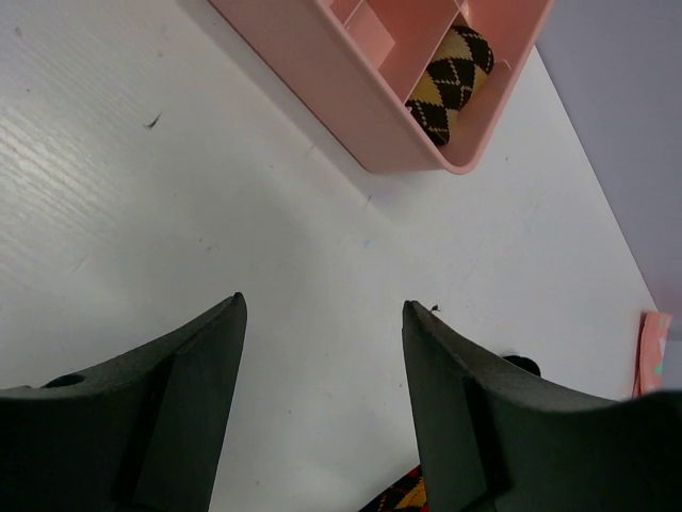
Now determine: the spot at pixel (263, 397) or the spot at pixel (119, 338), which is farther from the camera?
spot at pixel (263, 397)
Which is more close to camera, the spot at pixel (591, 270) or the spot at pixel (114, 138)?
spot at pixel (114, 138)
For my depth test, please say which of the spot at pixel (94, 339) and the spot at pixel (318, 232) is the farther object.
spot at pixel (318, 232)
